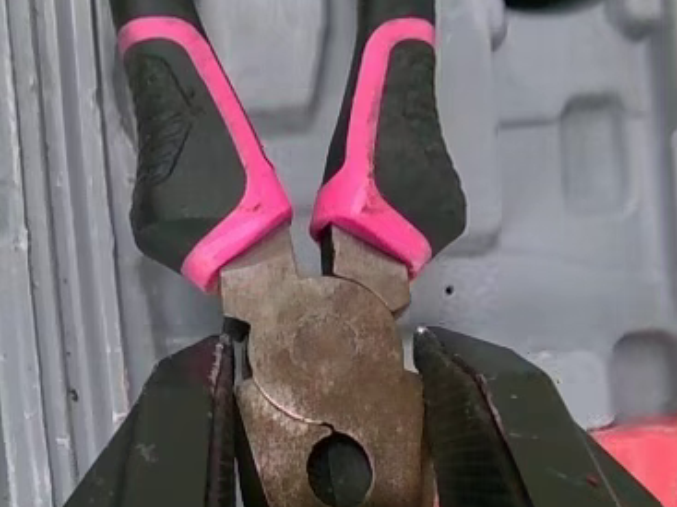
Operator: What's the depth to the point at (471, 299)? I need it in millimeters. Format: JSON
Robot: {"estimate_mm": 148}
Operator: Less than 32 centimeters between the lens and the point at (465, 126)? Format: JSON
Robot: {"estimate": true}
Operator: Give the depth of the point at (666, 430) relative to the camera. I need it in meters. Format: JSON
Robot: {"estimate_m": 0.142}
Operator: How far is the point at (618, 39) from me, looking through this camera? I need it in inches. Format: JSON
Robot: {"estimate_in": 6.0}
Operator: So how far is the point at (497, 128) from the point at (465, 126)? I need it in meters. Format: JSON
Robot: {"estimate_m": 0.007}
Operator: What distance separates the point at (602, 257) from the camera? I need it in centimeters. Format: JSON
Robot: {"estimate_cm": 15.0}
